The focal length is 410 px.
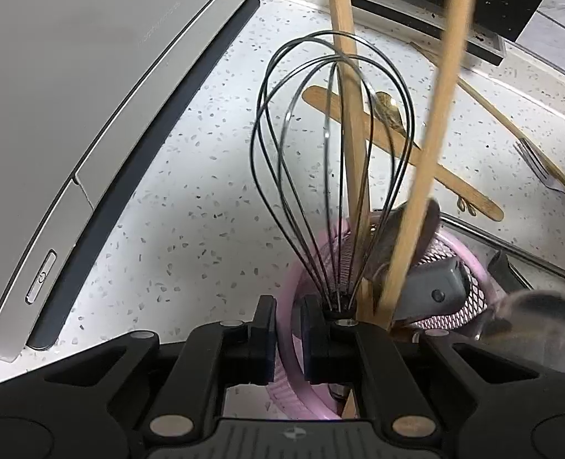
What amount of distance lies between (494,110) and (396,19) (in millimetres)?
125

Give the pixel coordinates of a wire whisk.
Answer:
(336, 148)

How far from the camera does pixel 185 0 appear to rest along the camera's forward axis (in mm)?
219

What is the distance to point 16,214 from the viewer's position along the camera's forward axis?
14.8 centimetres

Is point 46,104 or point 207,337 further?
point 46,104

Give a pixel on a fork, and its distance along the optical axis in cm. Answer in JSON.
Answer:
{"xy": [555, 185], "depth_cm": 31.2}

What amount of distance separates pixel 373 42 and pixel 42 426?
15.11 inches

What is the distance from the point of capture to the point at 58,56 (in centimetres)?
13.4

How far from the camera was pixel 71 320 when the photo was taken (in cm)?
21.6

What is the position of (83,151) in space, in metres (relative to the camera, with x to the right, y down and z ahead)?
(-0.099, -0.037, 0.185)

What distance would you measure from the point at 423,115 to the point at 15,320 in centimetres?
32.2

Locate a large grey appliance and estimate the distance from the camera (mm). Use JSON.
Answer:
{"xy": [42, 59], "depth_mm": 126}

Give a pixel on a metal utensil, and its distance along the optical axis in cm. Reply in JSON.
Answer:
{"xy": [513, 247], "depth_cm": 27.4}

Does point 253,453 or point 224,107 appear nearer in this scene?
point 253,453

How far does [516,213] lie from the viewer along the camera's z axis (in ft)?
0.962

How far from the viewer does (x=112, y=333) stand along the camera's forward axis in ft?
0.712

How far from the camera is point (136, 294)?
22.9cm

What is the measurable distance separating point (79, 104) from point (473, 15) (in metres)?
0.292

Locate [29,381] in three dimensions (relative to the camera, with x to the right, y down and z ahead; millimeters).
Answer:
(-52, 31, 69)

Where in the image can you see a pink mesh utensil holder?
(452, 274)

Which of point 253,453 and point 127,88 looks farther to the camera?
point 127,88

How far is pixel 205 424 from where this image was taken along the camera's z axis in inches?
2.52
